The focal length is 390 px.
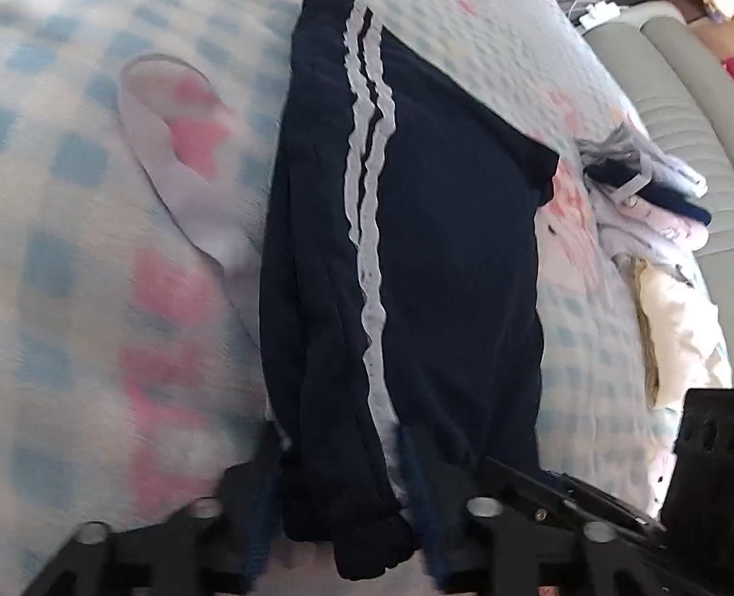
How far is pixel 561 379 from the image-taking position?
225 mm

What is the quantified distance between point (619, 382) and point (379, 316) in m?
0.277

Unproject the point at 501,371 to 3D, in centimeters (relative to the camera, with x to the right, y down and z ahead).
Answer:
(6.1, 3.2, 16.6)

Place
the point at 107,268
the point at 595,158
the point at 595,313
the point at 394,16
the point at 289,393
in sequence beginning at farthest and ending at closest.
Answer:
the point at 595,158, the point at 595,313, the point at 394,16, the point at 289,393, the point at 107,268

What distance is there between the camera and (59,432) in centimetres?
6.5

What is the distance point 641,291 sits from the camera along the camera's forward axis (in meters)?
0.402

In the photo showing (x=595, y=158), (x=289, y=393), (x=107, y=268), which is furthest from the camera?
(x=595, y=158)

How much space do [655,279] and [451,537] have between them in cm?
50.5

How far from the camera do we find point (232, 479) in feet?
0.267

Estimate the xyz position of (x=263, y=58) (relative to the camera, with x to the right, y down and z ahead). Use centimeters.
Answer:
(-4.4, -10.9, 14.9)

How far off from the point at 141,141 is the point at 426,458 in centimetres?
12.0

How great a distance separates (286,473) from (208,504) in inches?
1.22

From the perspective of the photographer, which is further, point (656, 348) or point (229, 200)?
point (656, 348)

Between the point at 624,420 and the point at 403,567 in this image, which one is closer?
the point at 403,567

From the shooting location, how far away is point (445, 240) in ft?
0.545

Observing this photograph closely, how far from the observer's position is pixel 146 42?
0.104 m

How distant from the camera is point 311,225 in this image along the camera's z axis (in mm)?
123

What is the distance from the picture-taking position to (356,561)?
9.3 cm

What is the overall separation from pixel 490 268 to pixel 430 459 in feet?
0.357

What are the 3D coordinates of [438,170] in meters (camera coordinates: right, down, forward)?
(0.035, -0.062, 0.182)

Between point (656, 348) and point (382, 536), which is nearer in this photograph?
point (382, 536)

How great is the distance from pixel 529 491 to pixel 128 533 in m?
0.143

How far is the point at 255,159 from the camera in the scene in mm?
128
